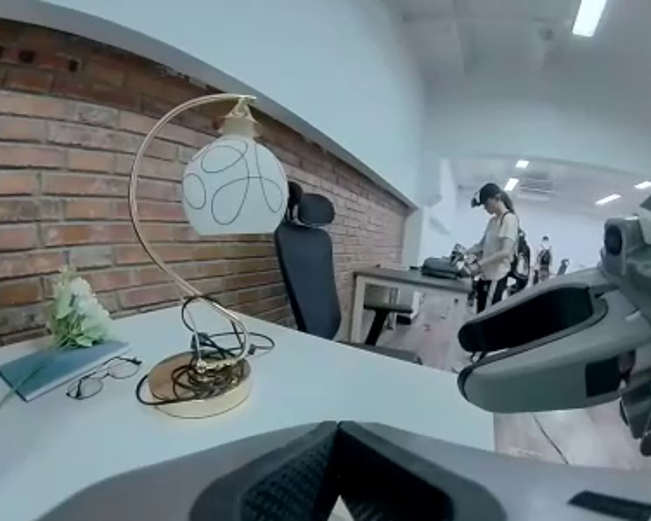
**Need depth of the point at column 393, row 251 from the camera. Answer in millimeters. Spell it out.**
Two thousand seven hundred eighteen millimetres.

**Tell me the distance between the point at column 393, row 222 and the point at column 134, row 402. Answer in millimeters. Spell it out.**
Two thousand five hundred seventy-nine millimetres.

**Let me know the depth of the point at column 134, row 402. Answer in millimeters. Spell it out.**
Two hundred seventy-six millimetres.

**I'd like the distance from the camera to the point at column 274, row 272. Answer in millimeters. Spell it out.**
One thousand one hundred thirty-nine millimetres.

